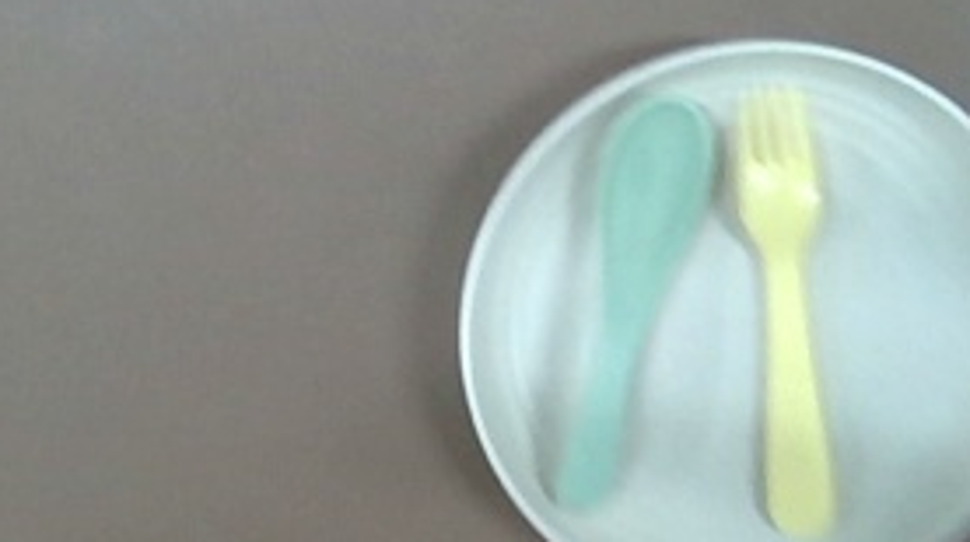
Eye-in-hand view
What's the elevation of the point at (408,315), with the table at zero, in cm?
approximately 0.0 cm
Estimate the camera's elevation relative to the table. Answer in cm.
approximately 47.2 cm
